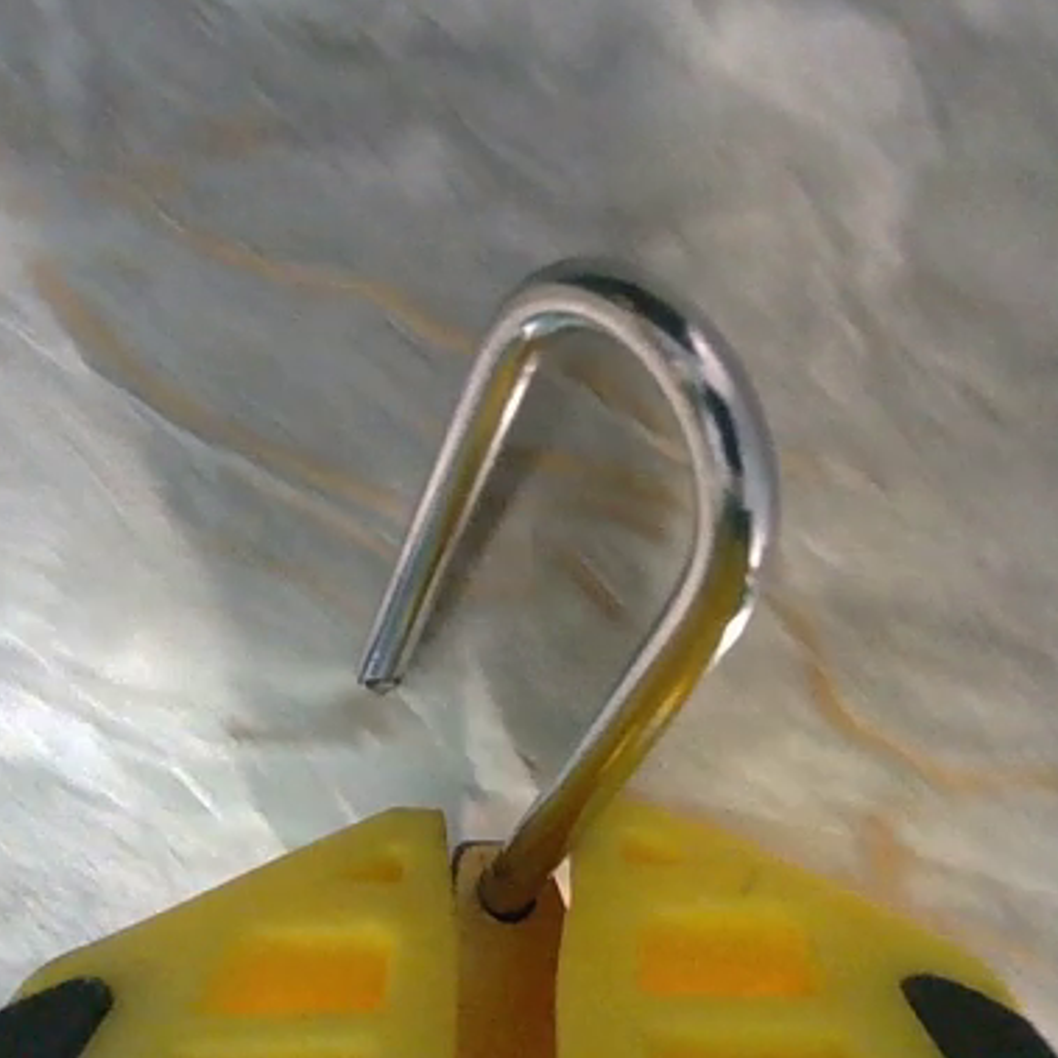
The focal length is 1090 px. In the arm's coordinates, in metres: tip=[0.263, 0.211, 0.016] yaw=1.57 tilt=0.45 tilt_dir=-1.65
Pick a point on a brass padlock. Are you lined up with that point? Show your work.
Brass padlock: at (503, 1003)
Where the gripper would land: (507, 857)
Offset right in the image ≈ 0.007 m
Offset up in the image ≈ 0.002 m
Image right, in the arm's axes = (cos(yaw), sin(yaw)) = (cos(1.57), sin(1.57)) = (0.001, 1.000)
Image up, in the arm's axes = (-sin(yaw), cos(yaw)) = (-1.000, 0.001)
Move = offset right · image right + offset up · image up = 0.007 · (0.001, 1.000) + 0.002 · (-1.000, 0.001) = (-0.002, 0.007) m
Goal = tip + move = (0.263, 0.211) + (-0.002, 0.007) = (0.261, 0.218) m
Distance to move = √((-0.002)² + 0.007²) = 0.007 m
Lined up (within 0.02 m)? 0.007 < 0.02, so yes
